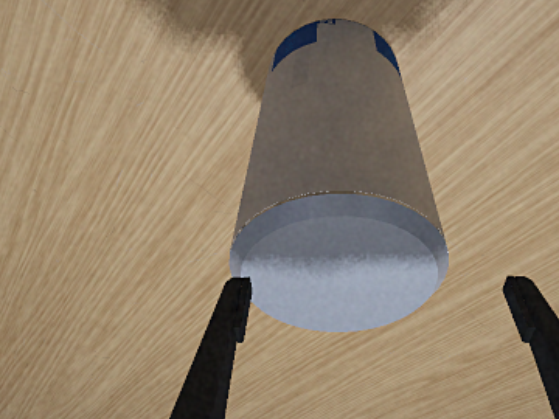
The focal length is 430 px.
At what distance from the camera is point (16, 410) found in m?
0.575

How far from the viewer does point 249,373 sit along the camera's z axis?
46.8 cm

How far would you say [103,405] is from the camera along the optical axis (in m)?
0.551

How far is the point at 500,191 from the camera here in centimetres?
25.9

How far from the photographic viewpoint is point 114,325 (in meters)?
0.412

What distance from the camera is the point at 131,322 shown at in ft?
1.332

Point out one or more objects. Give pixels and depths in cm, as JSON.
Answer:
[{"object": "can", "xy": [337, 188], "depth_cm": 11.0}]

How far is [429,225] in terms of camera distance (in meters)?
0.114

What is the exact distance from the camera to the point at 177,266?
341 millimetres
